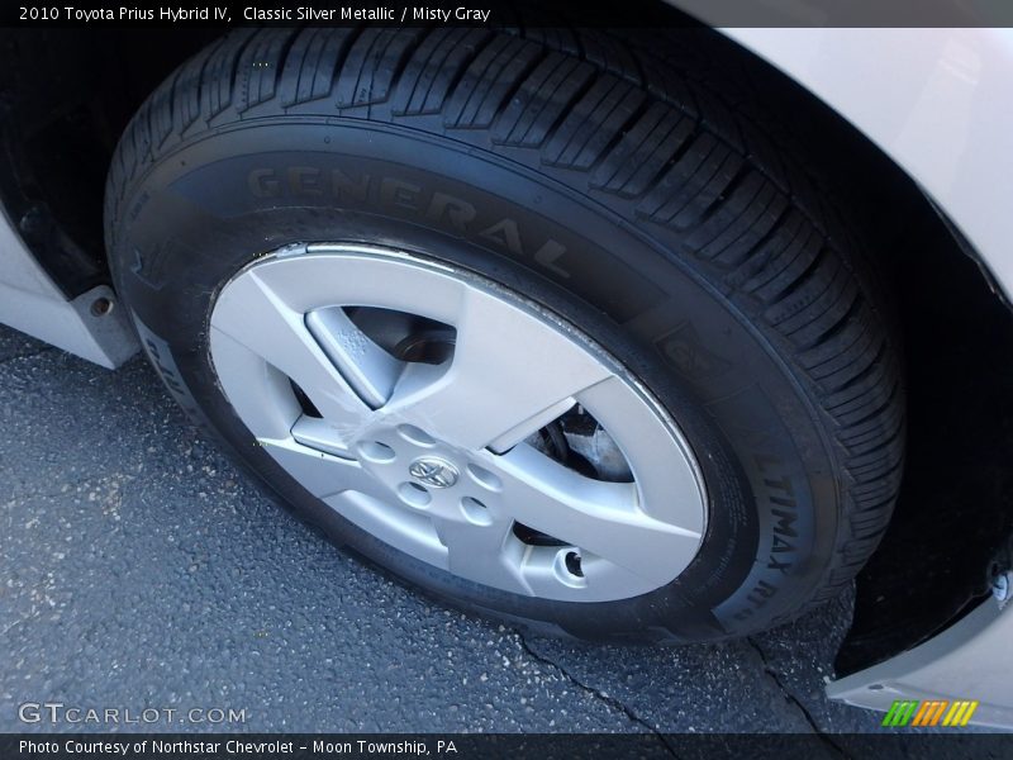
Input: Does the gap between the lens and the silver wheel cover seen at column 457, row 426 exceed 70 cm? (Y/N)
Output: Y
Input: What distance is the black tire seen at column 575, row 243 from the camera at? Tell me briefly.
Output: It's roughly 94.5 cm from the lens.
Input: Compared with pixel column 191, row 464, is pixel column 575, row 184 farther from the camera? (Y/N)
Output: N
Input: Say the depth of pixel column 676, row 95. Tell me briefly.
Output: Estimated at 94.9 cm.
